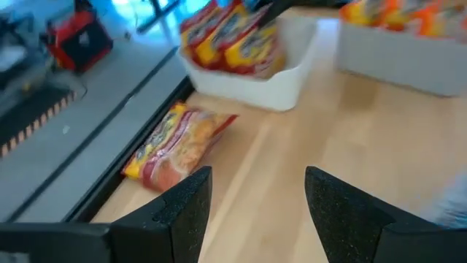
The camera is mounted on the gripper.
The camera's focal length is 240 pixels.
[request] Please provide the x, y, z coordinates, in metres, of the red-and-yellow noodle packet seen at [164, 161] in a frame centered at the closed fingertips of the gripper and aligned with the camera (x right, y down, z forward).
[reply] (-0.097, 0.014, 0.180)
